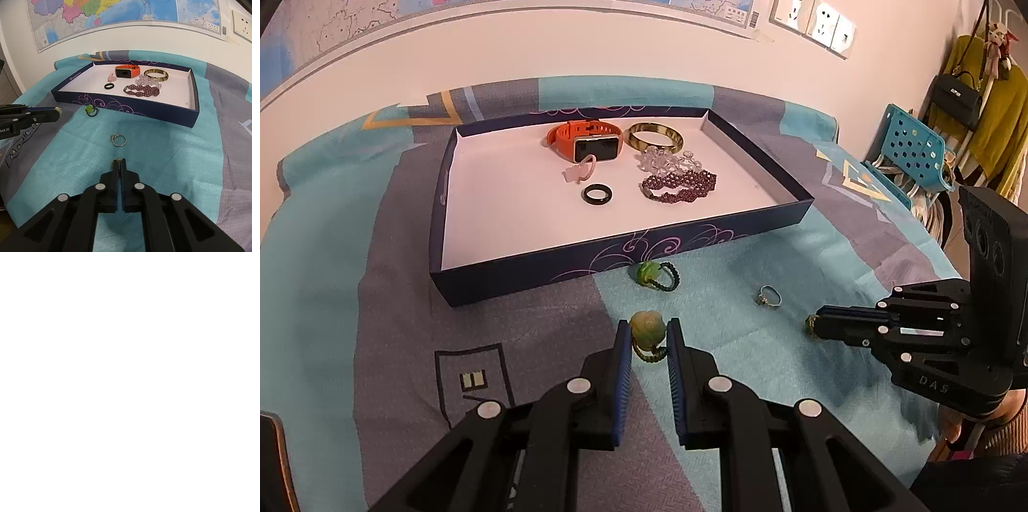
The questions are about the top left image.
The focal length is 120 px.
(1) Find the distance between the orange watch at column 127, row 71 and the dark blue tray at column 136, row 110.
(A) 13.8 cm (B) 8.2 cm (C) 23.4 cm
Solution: A
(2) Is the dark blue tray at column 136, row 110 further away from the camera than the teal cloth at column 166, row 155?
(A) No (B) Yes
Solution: B
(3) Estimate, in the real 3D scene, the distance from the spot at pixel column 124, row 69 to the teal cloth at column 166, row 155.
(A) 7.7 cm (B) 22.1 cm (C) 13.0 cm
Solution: B
